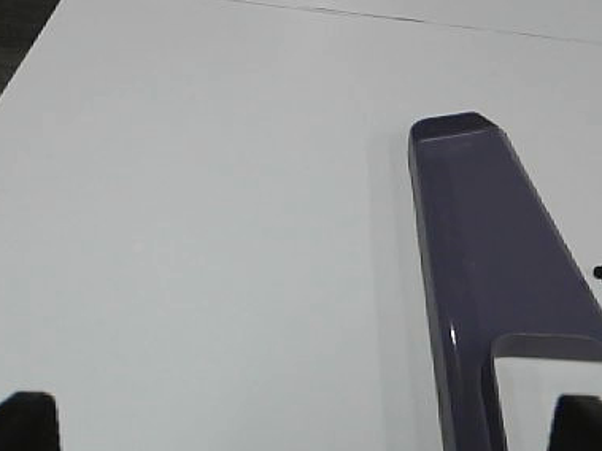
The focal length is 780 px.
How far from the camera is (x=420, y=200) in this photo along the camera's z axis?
0.52 metres

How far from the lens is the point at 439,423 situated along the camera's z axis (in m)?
0.42

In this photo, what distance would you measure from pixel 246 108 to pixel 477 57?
0.20m

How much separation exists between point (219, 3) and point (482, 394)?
40.9 centimetres

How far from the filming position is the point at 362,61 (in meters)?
0.63

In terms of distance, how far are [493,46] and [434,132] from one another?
5.35 inches

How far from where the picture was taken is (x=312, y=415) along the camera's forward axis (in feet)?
1.39

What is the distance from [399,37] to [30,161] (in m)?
0.31

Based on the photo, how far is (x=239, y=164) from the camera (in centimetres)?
54.7

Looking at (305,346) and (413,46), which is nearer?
(305,346)

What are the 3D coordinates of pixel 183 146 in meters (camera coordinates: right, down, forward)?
(-0.083, -0.055, 0.556)

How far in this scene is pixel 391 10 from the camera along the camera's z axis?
681 millimetres

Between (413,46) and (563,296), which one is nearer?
(563,296)

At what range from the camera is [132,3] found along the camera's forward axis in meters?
0.66

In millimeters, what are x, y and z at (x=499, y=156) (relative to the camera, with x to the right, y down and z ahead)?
(141, -49, 558)

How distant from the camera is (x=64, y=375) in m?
0.43

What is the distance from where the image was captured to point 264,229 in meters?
0.51

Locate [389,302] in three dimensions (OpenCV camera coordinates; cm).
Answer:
(5.4, 4.7, 47.6)

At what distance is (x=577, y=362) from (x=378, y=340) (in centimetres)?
11.6

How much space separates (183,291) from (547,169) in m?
0.27
